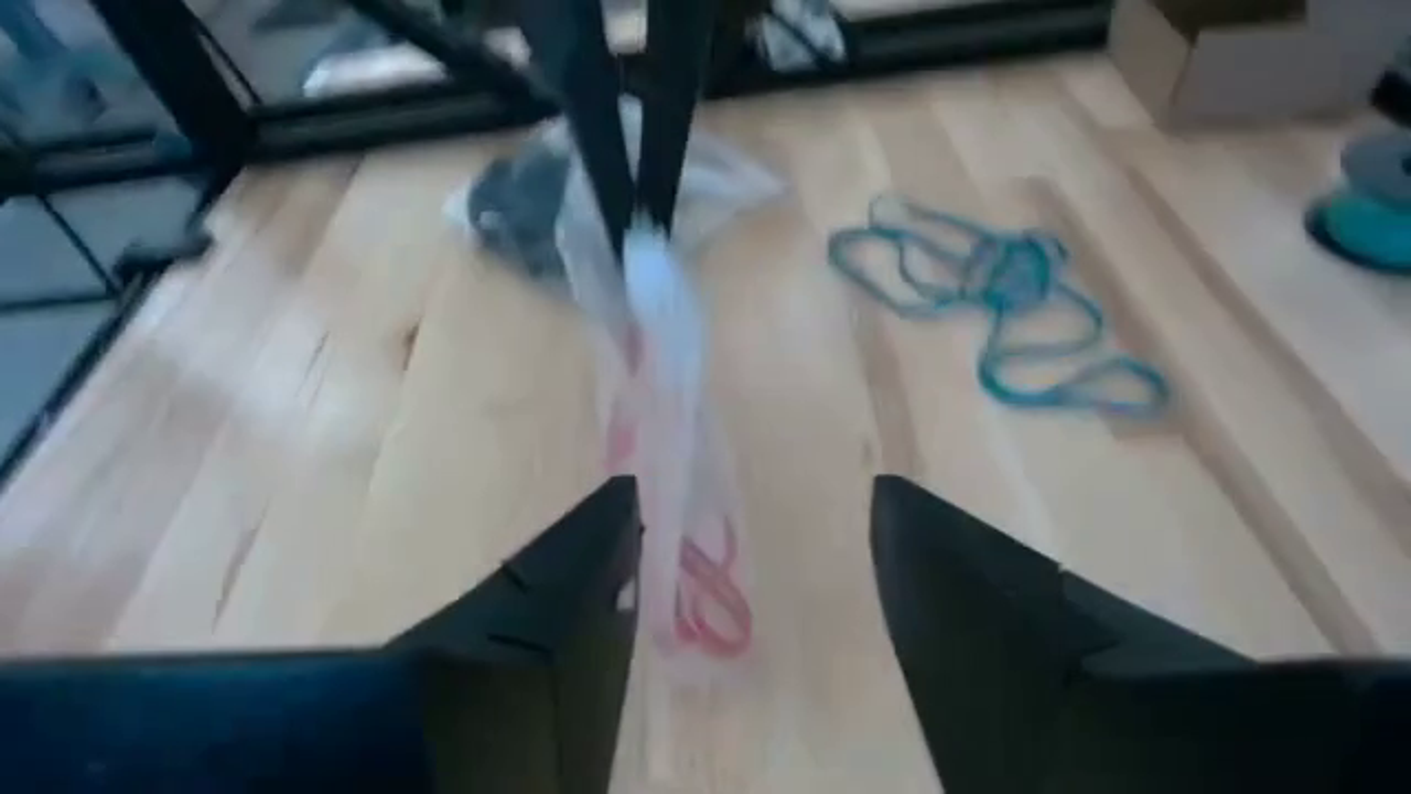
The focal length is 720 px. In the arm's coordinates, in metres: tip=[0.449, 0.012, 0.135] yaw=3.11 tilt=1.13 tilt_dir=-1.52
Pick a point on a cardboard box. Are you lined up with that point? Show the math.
Cardboard box: pixel (1222, 58)
Spot straight below the gripper: (815, 783)
Error right in the image ≈ 0.253 m
Error up in the image ≈ 0.330 m
Image right, in the arm's axes = (cos(yaw), sin(yaw)) = (cos(3.11), sin(3.11)) = (-1.000, 0.032)
Image up, in the arm's axes = (-sin(yaw), cos(yaw)) = (-0.032, -1.000)
Move = error right * image right + error up * image up = 0.253 * (-1.000, 0.032) + 0.330 * (-0.032, -1.000) = (-0.264, -0.322) m
New position = tip + move = (0.449, 0.012) + (-0.264, -0.322) = (0.185, -0.310) m
Length of the move = sqrt((-0.264)^2 + (-0.322)^2) = 0.416 m
Lined up (within 0.02 m)? 0.416 >= 0.02, so no
